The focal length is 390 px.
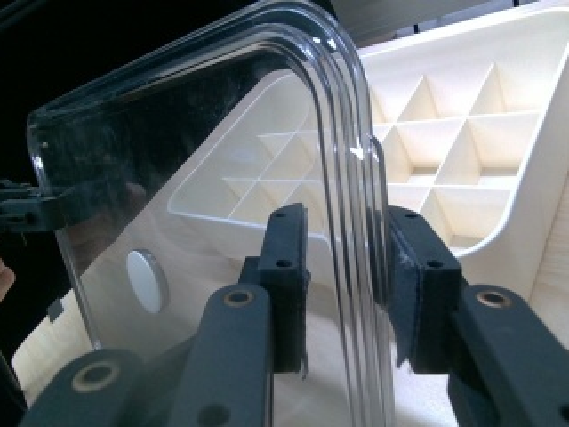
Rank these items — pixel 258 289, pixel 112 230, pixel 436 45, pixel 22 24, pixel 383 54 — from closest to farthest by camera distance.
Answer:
pixel 258 289
pixel 112 230
pixel 436 45
pixel 383 54
pixel 22 24

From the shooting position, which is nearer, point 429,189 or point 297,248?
point 297,248

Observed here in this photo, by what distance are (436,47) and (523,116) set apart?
10.0 cm

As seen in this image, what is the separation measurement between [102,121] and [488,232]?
23.8 cm

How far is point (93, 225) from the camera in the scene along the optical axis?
10.49 inches

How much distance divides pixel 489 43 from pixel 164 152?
23.5 cm

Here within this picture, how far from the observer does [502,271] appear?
0.549ft

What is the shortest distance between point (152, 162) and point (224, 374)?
17.8 cm

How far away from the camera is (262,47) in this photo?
0.331 ft

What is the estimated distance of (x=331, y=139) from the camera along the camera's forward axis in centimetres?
8.9

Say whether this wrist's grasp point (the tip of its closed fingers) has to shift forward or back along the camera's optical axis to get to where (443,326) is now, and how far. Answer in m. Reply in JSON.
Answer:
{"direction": "back", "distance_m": 0.036}

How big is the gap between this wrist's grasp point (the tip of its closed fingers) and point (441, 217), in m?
0.146

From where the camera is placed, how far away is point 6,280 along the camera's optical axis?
0.330m

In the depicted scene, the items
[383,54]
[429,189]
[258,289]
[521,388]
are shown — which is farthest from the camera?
[383,54]

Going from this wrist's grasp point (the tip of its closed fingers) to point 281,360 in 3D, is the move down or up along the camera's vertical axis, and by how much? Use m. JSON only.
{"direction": "down", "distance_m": 0.021}

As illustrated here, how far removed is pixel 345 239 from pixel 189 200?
13.2 centimetres

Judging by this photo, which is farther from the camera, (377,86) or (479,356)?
(377,86)

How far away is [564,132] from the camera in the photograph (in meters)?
0.213

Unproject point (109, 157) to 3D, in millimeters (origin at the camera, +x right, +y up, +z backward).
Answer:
(-103, 33, -234)

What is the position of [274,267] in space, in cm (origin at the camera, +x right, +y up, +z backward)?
(-0.2, -1.1, -7.6)

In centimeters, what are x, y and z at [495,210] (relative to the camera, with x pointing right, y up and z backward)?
(12.0, 0.2, -21.2)

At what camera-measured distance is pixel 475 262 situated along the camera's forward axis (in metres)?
0.156

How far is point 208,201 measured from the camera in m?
0.199

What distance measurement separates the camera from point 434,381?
199 mm

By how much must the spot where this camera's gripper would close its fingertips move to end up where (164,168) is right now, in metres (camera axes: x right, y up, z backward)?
(-0.079, 0.033, -0.097)

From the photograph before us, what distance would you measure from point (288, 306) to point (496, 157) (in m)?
0.238

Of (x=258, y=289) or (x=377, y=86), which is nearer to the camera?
(x=258, y=289)
